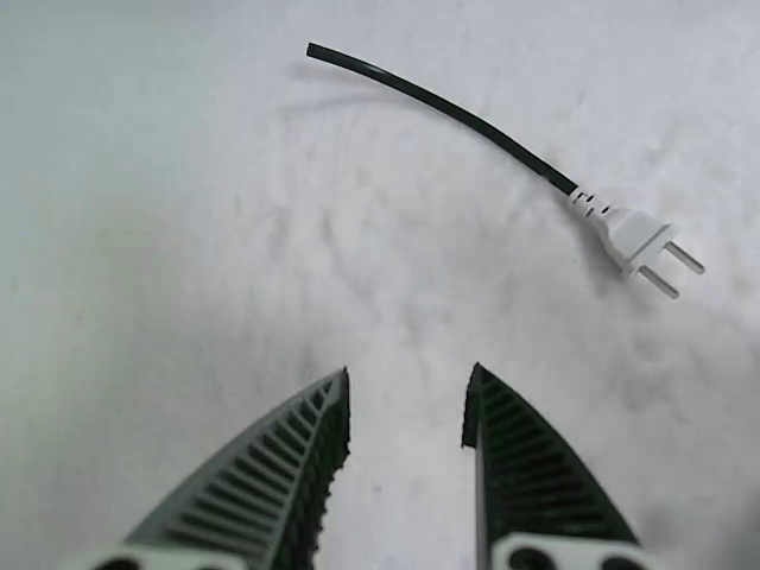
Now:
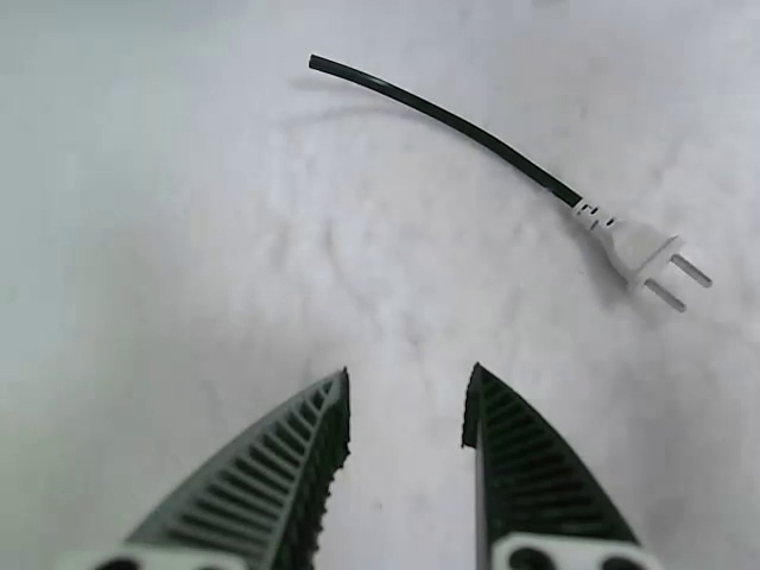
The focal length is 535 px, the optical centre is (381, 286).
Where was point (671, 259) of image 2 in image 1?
[665, 246]
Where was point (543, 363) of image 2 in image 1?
[538, 350]
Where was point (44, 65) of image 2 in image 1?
[43, 56]
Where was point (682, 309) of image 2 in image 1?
[675, 295]
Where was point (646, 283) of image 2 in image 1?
[640, 270]
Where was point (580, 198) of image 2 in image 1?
[575, 187]
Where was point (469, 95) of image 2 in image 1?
[467, 84]
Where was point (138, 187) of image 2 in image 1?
[137, 176]
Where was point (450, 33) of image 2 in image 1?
[448, 22]
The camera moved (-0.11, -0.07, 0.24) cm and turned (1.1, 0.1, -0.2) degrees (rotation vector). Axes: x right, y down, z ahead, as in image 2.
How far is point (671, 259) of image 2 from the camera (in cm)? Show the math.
Match in image 1: (665, 246)
Lens distortion: small
Corrected for the turn = (665, 246) rotated by (-1.1, -0.1, 0.2) degrees = (664, 257)
Parallax in x = 664 - 671 = -7 px, too small to triangulate
Depth by eye ~ 19.0 cm
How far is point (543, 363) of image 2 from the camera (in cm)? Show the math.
Match in image 1: (538, 350)
Lens distortion: small
Corrected for the turn = (538, 350) rotated by (-1.1, -0.1, 0.2) degrees = (537, 361)
Parallax in x = 537 - 543 = -6 px, too small to triangulate
Depth by eye ~ 19.2 cm
